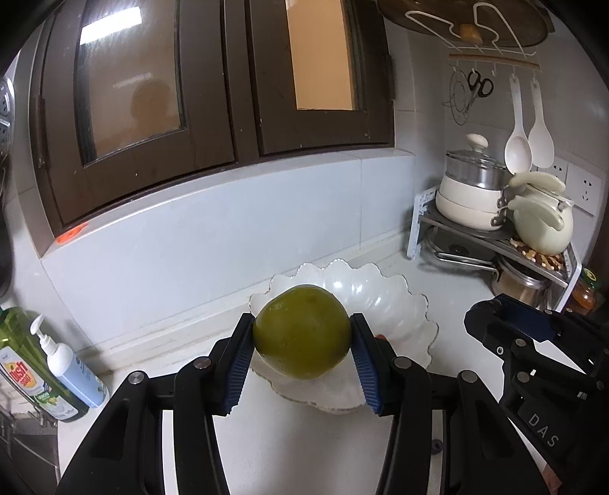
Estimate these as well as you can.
line length the green fruit near (303,329) to the white scalloped plate near (394,313): 32.0cm
depth reading for the green fruit: 9.4cm
true width of the green fruit: 4.4cm
the white scalloped plate z distance from camera: 36.7cm
